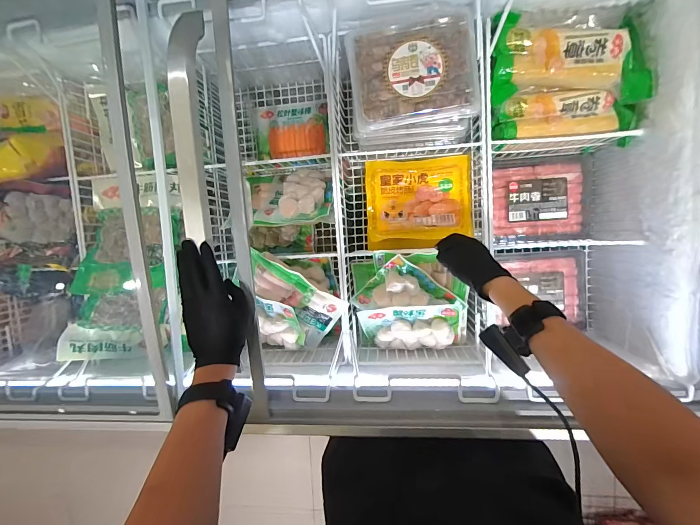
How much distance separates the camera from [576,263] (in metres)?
0.700

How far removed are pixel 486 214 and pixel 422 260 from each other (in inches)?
5.72

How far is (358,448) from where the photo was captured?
22.61 inches

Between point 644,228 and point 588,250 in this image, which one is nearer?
point 644,228

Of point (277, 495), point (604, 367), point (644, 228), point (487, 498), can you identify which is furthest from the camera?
point (277, 495)

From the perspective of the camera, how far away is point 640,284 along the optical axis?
594 mm

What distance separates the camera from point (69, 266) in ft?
2.216

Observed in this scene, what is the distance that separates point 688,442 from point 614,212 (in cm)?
52.2

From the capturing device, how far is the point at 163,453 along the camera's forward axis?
0.331 m

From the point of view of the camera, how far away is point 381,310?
642 mm

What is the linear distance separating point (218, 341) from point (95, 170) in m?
0.594

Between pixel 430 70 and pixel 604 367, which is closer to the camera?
pixel 604 367

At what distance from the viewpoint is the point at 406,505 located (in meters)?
0.428

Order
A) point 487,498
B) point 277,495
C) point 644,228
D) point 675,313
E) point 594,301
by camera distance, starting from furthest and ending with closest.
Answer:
1. point 277,495
2. point 594,301
3. point 644,228
4. point 675,313
5. point 487,498

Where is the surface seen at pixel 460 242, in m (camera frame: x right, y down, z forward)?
(0.180, -0.032, 0.532)

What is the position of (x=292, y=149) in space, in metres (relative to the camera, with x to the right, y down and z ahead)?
(-0.134, -0.265, 0.766)

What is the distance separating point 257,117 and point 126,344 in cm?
60.3

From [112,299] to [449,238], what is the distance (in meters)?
0.685

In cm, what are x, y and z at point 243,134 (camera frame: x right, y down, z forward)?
(-25.6, -30.6, 78.3)

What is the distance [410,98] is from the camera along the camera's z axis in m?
0.559

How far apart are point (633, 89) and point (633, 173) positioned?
0.142 metres

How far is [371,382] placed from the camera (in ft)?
1.829
